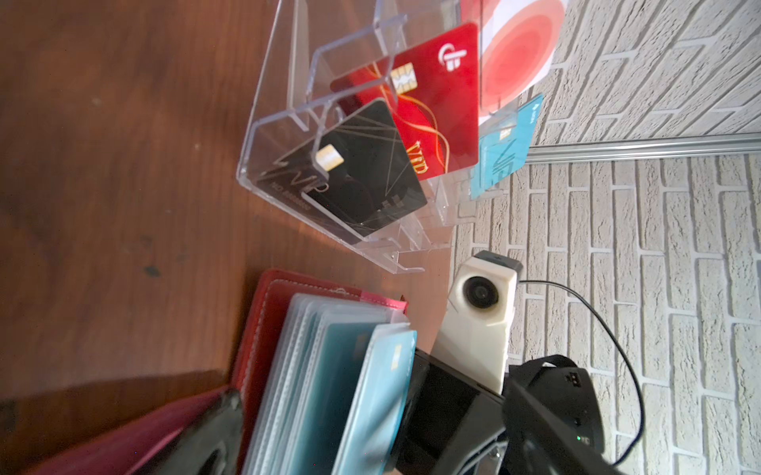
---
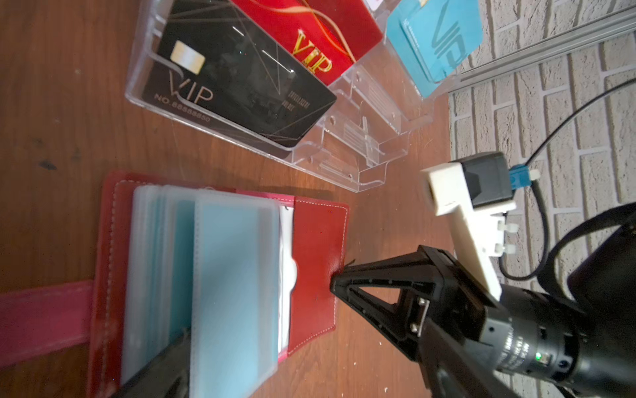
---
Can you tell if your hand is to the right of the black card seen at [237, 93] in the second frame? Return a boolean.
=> true
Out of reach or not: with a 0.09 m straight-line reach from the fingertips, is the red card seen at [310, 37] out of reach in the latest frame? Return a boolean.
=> true
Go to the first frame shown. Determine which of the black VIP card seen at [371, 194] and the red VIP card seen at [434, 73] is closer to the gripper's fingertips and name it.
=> the black VIP card
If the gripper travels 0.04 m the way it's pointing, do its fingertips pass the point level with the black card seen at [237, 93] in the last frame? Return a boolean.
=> false
